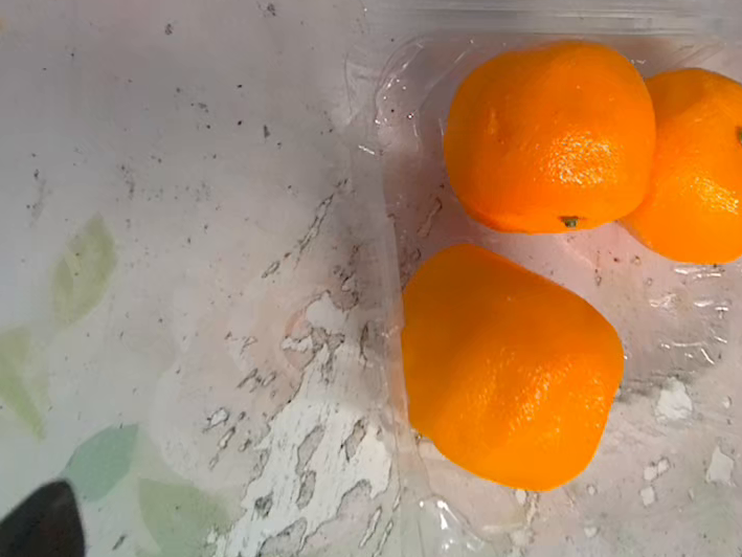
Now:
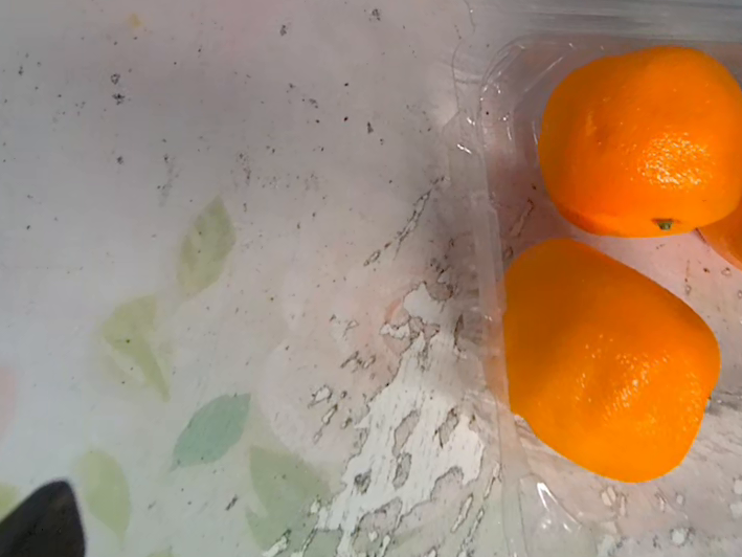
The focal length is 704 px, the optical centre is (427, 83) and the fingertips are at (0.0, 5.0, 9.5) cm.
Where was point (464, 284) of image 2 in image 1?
[368, 291]
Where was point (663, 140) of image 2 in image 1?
[566, 139]
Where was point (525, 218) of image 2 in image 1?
[433, 218]
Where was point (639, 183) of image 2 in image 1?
[543, 183]
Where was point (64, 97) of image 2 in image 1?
out of view
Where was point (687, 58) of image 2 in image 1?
[590, 54]
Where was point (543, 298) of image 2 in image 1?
[443, 313]
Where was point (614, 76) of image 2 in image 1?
[517, 74]
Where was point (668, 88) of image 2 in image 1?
[571, 85]
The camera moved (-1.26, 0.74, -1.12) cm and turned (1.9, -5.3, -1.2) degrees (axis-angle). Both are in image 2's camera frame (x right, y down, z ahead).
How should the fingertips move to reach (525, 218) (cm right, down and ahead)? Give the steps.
Same point in image 1: (433, 218)
Lens distortion: small
Corrected for the turn = (433, 218) rotated by (-1.9, 5.3, 1.2) degrees = (496, 244)
Parallax in x = 496 - 525 = -29 px
Pixels from centre = 496 - 427 = 69 px
Depth = (focal length * move right - pixels from centre * move ahead) / parallax = (704 * (-1.26) - 69 * (-1.12)) / (-29) = (-887.04 - (-77.28)) / (-29) = -809.76 / (-29) = 27.9 cm
Right of the camera ~ 3.9 cm
Down from the camera ~ 5.0 cm
Offset = (right, down, depth) - fingertips = (3.9, 5.0, 27.9) - (0.0, 5.0, 9.5) = (3.9, 0.0, 18.4) cm
Between the fingers? no
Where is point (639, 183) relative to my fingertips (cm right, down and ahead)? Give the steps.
Same point in image 1: (543, 183)
Lens distortion: small
Corrected for the turn = (543, 183) rotated by (-1.9, 5.3, 1.2) degrees = (610, 212)
Parallax in x = 610 - 639 = -29 px
Pixels from centre = 610 - 427 = 183 px
Depth = (focal length * move right - pixels from centre * move ahead) / parallax = (704 * (-1.26) - 183 * (-1.12)) / (-29) = (-887.04 - (-204.96)) / (-29) = -682.08 / (-29) = 23.5 cm
Right of the camera ~ 7.1 cm
Down from the camera ~ 3.1 cm
Offset = (right, down, depth) - fingertips = (7.1, 3.1, 23.5) - (0.0, 5.0, 9.5) = (7.1, -1.9, 14.0) cm
Between the fingers? no
